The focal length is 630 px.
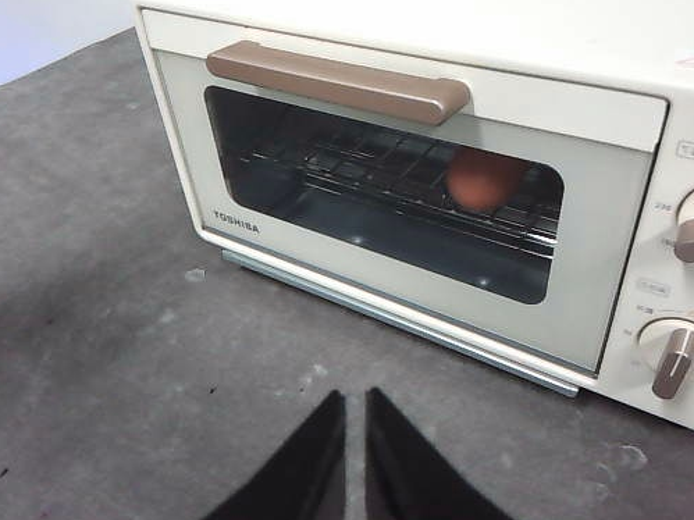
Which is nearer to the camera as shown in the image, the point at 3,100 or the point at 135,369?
the point at 135,369

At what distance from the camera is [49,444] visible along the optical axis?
0.365m

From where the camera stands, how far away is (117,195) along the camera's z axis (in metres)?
0.568

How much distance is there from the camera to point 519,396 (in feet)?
1.218

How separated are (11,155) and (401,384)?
19.06 inches

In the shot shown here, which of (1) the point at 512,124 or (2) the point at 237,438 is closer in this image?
(1) the point at 512,124

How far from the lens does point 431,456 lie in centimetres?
9.3

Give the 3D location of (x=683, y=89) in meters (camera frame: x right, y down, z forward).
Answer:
(0.124, -0.063, 0.230)

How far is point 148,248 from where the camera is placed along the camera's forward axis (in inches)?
19.92

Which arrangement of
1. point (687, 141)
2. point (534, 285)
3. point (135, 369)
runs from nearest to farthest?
point (687, 141) < point (534, 285) < point (135, 369)

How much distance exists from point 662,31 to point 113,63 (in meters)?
0.712

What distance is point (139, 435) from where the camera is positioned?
1.201 ft

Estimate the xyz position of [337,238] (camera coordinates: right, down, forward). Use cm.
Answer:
(-0.6, -1.4, 39.9)

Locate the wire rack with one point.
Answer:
(384,170)

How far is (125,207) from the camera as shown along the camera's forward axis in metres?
0.551

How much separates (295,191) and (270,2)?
0.162 meters

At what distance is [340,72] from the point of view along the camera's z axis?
293 millimetres

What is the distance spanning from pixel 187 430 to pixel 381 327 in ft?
0.458
